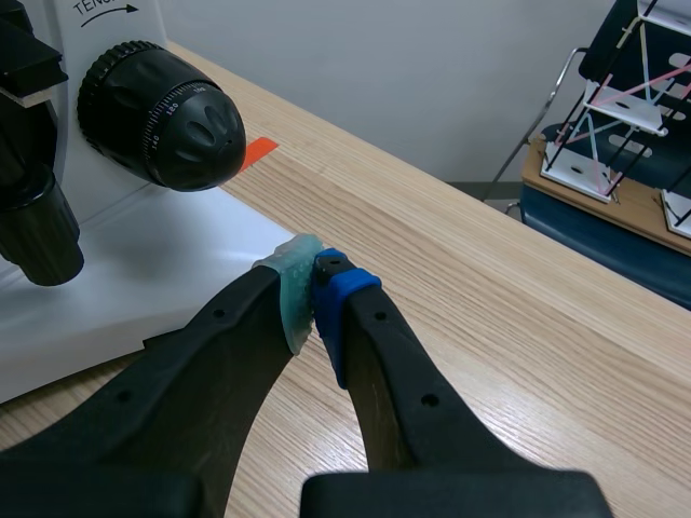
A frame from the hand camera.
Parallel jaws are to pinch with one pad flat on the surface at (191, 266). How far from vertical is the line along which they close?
21°

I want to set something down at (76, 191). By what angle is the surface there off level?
87°

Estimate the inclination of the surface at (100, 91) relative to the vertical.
33°

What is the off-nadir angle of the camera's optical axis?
40°

